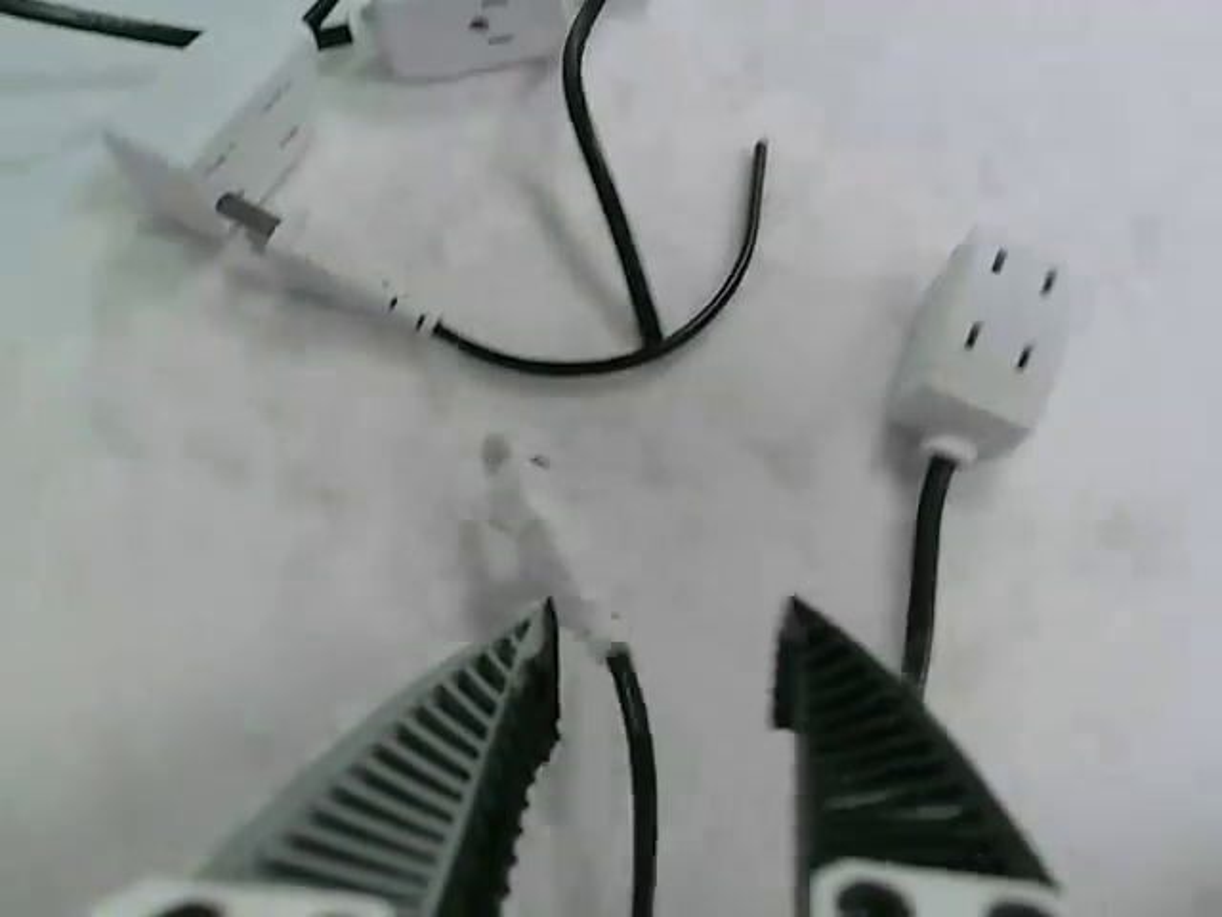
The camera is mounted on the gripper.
| object width the outlet block located at (982, 346) | 3 centimetres |
| the outlet block located at (982, 346) observed depth | 19 centimetres |
